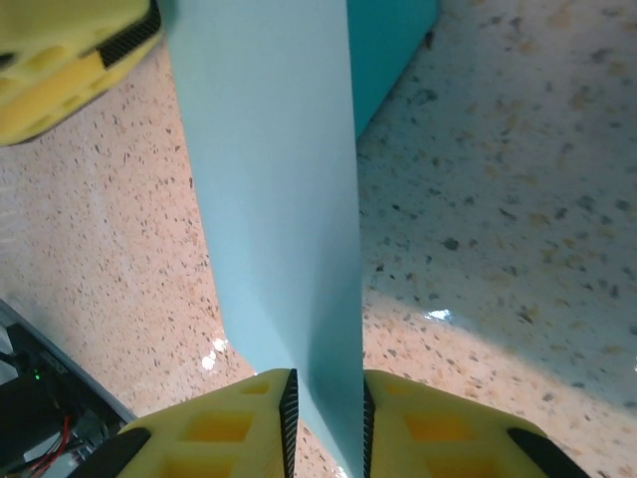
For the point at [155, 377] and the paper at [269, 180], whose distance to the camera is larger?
the point at [155, 377]

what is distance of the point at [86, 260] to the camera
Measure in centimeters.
24.5 cm

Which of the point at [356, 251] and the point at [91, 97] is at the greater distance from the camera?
the point at [91, 97]

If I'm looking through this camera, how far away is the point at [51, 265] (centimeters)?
28.7 cm

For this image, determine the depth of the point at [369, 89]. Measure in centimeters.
9.5 cm

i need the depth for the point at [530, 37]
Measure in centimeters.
7.6 cm

